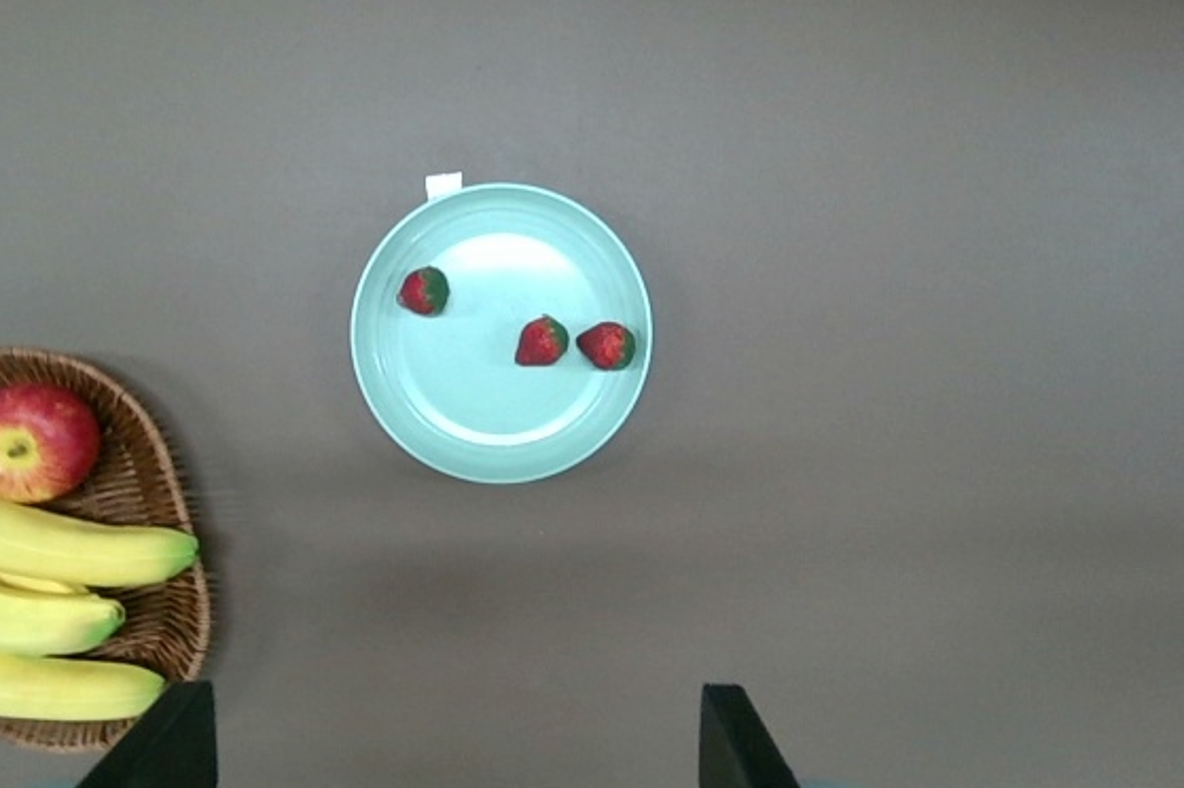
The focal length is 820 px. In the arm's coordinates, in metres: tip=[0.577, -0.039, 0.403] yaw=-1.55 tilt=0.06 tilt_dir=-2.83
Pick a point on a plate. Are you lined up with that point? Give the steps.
Plate: pixel (488, 414)
Where the gripper would land: (488, 399)
Error right in the picture ≈ 0.000 m
Error up in the picture ≈ -0.010 m
Picture right, in the arm's axes = (cos(yaw), sin(yaw)) = (cos(-1.55), sin(-1.55)) = (0.021, -1.000)
Picture up, in the arm's axes = (-sin(yaw), cos(yaw)) = (1.000, 0.021)
Move = error right × picture right + error up × picture up = 0.000 × (0.021, -1.000) + (-0.010) × (1.000, 0.021) = (-0.010, 0.000) m
Target = tip + move = (0.577, -0.039) + (-0.010, 0.000) = (0.567, -0.039) m
Distance to move = √((-0.010)² + 0.000²) = 0.010 m
Lined up (within 0.02 m)? 0.010 < 0.02, so yes
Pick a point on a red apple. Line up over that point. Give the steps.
Red apple: pixel (30, 443)
Where the gripper would land: (488, 399)
Error right in the picture ≈ -0.281 m
Error up in the picture ≈ -0.014 m
Picture right, in the arm's axes = (cos(yaw), sin(yaw)) = (cos(-1.55), sin(-1.55)) = (0.021, -1.000)
Picture up, in the arm's axes = (-sin(yaw), cos(yaw)) = (1.000, 0.021)
Move = error right × picture right + error up × picture up = -0.281 × (0.021, -1.000) + (-0.014) × (1.000, 0.021) = (-0.020, 0.281) m
Target = tip + move = (0.577, -0.039) + (-0.020, 0.281) = (0.557, 0.242) m
Distance to move = √((-0.020)² + 0.281²) = 0.282 m
Already lined up (within 0.02 m)? 0.282 ≥ 0.02, so no
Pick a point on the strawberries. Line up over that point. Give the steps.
Strawberries: pixel (424, 291)
Where the gripper would land: (488, 399)
Error right in the picture ≈ -0.038 m
Error up in the picture ≈ 0.074 m
Picture right, in the arm's axes = (cos(yaw), sin(yaw)) = (cos(-1.55), sin(-1.55)) = (0.021, -1.000)
Picture up, in the arm's axes = (-sin(yaw), cos(yaw)) = (1.000, 0.021)
Move = error right × picture right + error up × picture up = -0.038 × (0.021, -1.000) + 0.074 × (1.000, 0.021) = (0.073, 0.040) m
Target = tip + move = (0.577, -0.039) + (0.073, 0.040) = (0.650, 0.001) m
Distance to move = √(0.073² + 0.040²) = 0.083 m
Already lined up (within 0.02 m)? 0.083 ≥ 0.02, so no
